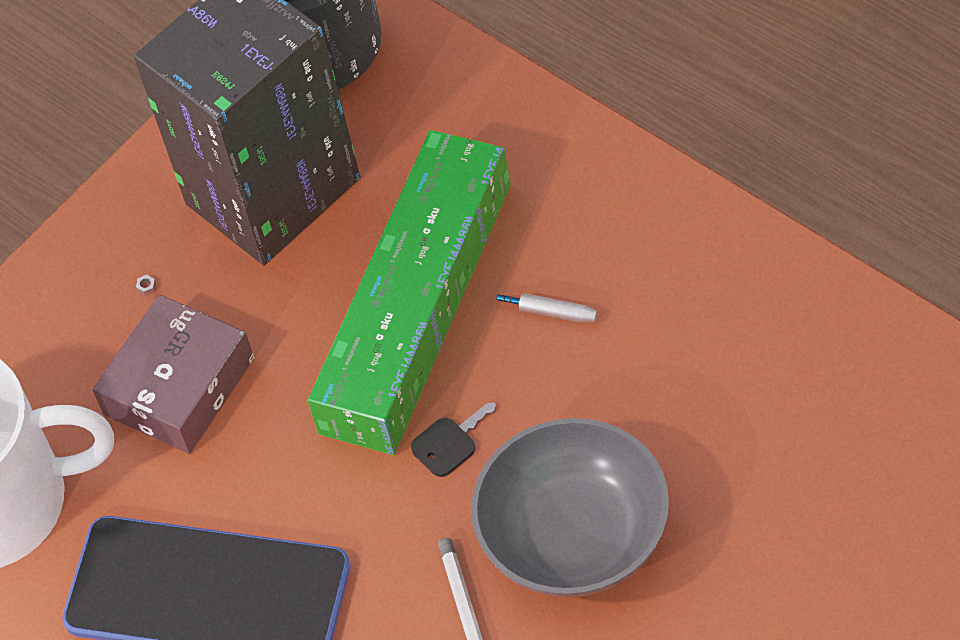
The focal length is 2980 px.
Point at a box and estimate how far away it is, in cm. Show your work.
Pixel: (250, 119)
Edges: (168, 155), (338, 95)
Apparent size = sqrt((338 - 168)^2 + (155 - 95)^2) = 180 px
Real size: about 10.2 cm
Distance from the camera = focal length * real size / apparent size = 2980 * 10.2 / 180 = 168.9 cm
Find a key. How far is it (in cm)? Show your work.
Pixel: (448, 442)
Edges: (423, 463), (495, 404)
Apparent size = sqrt((495 - 423)^2 + (463 - 404)^2) = 93 px
Real size: about 5.0 cm
Distance from the camera = focal length * real size / apparent size = 2980 * 5.0 / 93 = 160.2 cm
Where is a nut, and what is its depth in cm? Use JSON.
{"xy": [144, 281], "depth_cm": 164.5}
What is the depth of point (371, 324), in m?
1.571
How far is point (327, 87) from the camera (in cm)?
158.6
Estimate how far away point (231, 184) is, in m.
1.582
